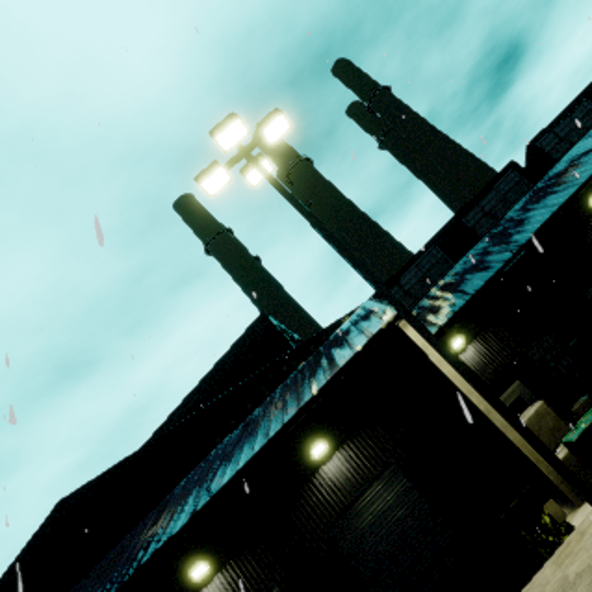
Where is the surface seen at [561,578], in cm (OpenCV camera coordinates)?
(391, 402, 892)

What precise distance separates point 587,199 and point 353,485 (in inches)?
650

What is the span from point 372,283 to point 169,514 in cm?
972

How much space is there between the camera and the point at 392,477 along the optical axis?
19.8 meters

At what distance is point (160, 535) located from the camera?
16.2 m

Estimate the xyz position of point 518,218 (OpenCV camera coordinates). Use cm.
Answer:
(950, -334, 2396)

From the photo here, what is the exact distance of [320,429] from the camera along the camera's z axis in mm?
20607

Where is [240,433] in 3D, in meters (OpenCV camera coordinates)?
(-1.54, 4.03, 19.58)

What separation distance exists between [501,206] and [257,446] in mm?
20416

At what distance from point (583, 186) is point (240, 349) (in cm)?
1375

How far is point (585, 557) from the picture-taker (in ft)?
28.2

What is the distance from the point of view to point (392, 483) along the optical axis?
64.9 feet

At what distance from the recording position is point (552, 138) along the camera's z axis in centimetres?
2997

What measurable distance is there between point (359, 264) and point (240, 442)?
8.24 m

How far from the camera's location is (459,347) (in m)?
25.8

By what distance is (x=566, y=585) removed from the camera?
840 cm

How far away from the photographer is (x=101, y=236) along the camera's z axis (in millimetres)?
3011

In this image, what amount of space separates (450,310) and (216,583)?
1129 cm
